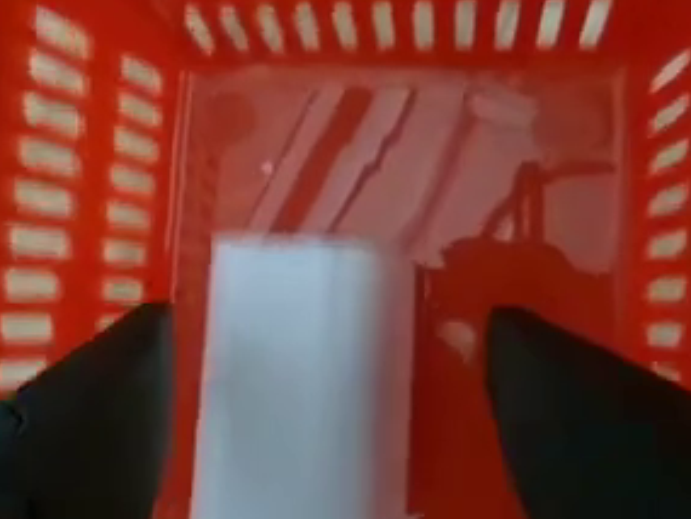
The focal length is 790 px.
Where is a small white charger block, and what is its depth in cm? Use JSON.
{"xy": [309, 350], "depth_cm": 10.1}
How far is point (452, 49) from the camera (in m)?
0.141
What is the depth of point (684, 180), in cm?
11.8
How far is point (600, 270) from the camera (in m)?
0.138
